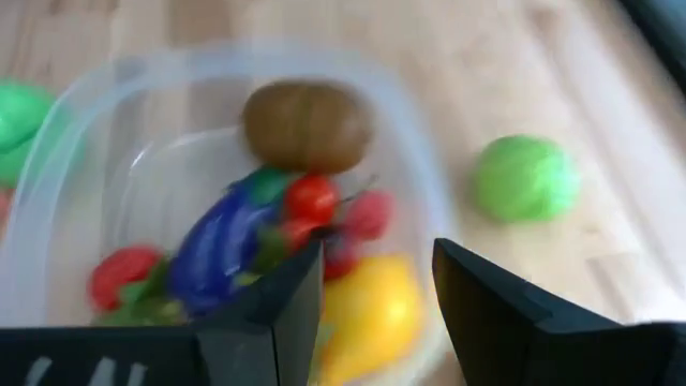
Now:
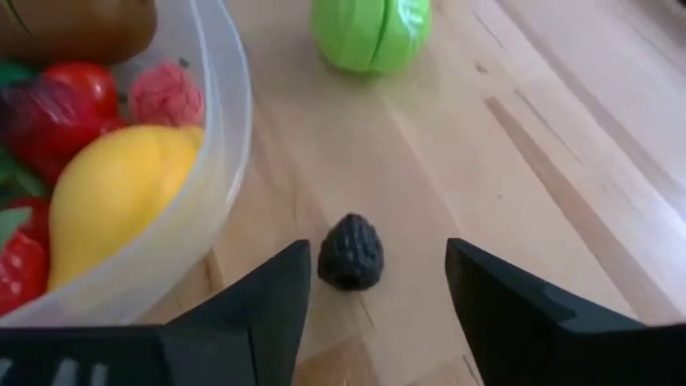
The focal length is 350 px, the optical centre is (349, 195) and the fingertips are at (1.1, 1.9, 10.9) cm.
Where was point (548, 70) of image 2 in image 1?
[638, 246]
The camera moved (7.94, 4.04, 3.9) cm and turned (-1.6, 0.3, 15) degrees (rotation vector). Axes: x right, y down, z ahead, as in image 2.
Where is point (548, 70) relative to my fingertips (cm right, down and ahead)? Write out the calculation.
Same point in image 1: (638, 246)
Lens distortion: small
Without the rotation = (638, 246) rotated by (1.6, -0.3, -15) degrees = (637, 160)
Shift in y = 160 − 70 = 90 px
Pixels from centre = 160 − 195 = -35 px
Depth = (focal length × move down − pixels from centre × move ahead) ÷ shift = (350 × 4.04 − (-35) × 3.9) ÷ 90 = (1414 − (-136.5)) ÷ 90 = 1550.5 ÷ 90 = 17.2 cm
Right of the camera = (x − centre x) × depth ÷ focal length = (548 − 349) × 17.2 ÷ 350 = 9.8 cm
Down from the camera = (y − centre y) × depth ÷ focal length = (70 − 195) × 17.2 ÷ 350 = -6.1 cm
From the fingertips = (right, down, depth) − fingertips = (9.8, -6.1, 17.2) − (1.1, 1.9, 10.9) = (8.7, -8.0, 6.3) cm
Between the fingers? no
